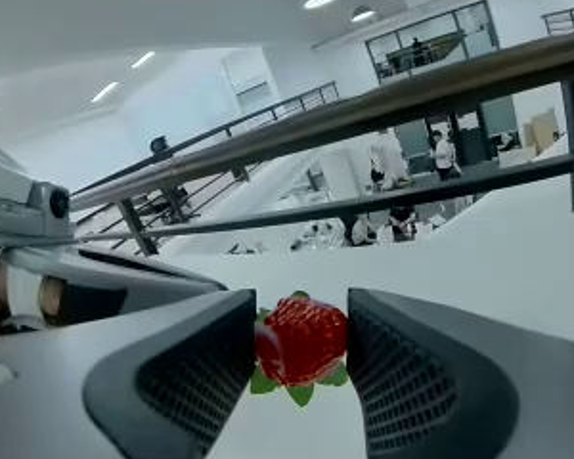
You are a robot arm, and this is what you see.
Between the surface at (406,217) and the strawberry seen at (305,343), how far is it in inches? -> 209.1 inches
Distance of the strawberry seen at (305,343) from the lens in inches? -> 4.0 inches
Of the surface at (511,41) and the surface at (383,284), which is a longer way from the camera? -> the surface at (511,41)
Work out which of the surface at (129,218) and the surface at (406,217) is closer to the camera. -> the surface at (129,218)
